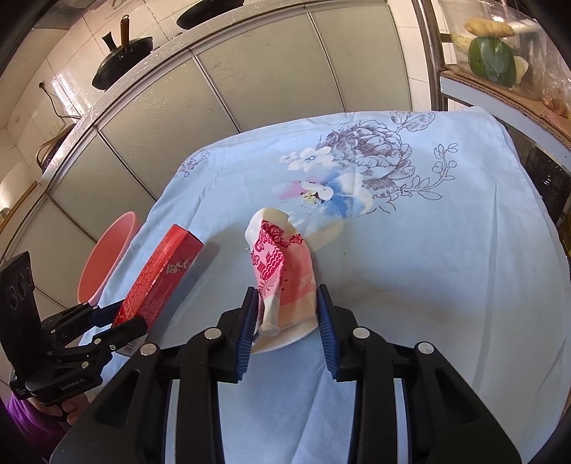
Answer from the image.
Report the depth value at the spot at (122, 298). Give it in inches. Reply in plain English.
The spot at (122, 298) sits about 8.9 in away.

how far is it the spot at (306, 399) to the spot at (359, 60)
Give it in inches. Reply in plain English.
Roughly 36.3 in in a straight line.

What depth would a depth sensor at the camera report for the spot at (382, 82)? Give it in inches. Reply in plain English.
26.3 in or so.

